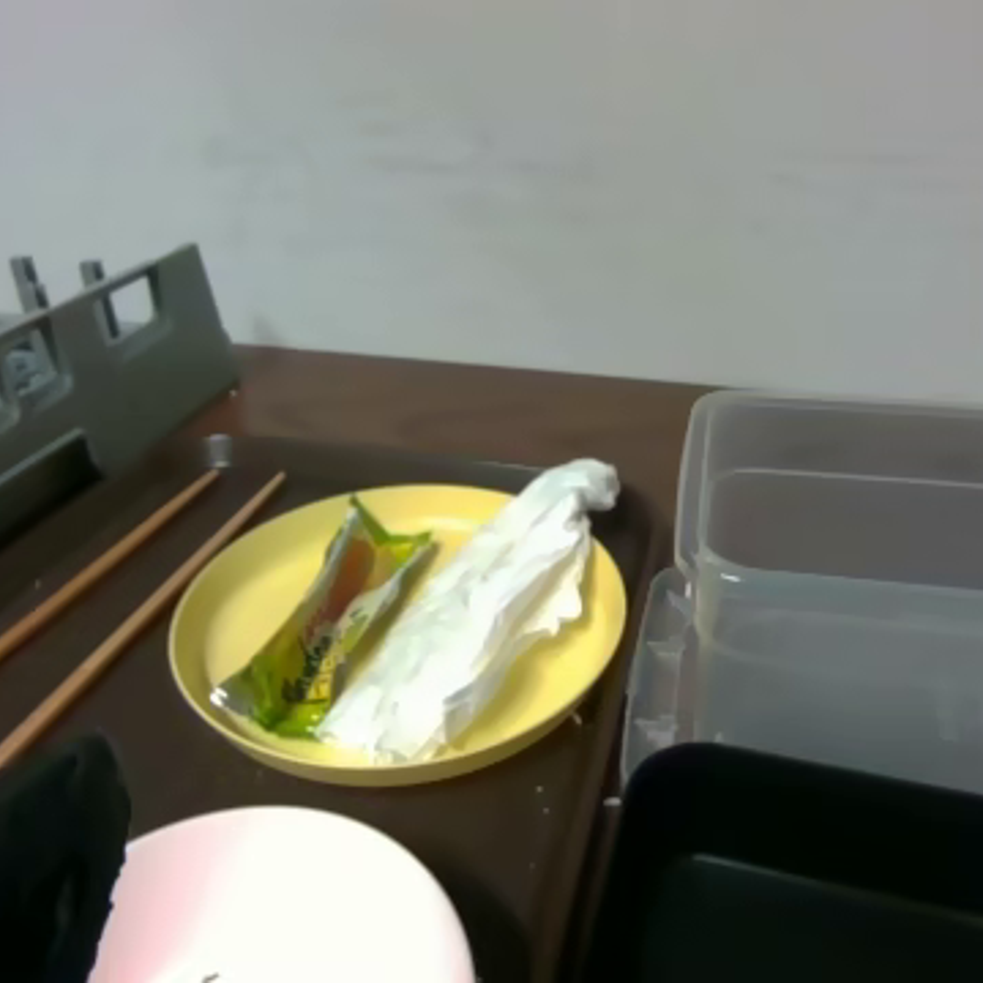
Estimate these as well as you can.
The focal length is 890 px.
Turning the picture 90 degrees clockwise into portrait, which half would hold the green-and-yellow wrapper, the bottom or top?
Top.

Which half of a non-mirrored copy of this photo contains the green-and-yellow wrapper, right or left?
Left.

